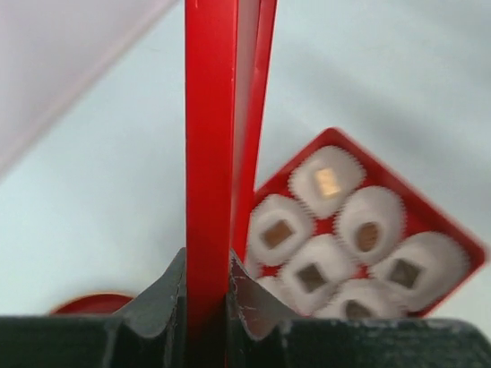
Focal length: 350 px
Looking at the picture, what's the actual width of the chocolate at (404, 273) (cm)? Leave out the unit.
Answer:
2.4
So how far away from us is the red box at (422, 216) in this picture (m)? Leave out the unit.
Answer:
0.360
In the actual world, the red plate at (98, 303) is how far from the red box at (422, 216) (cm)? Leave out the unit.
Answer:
39.3
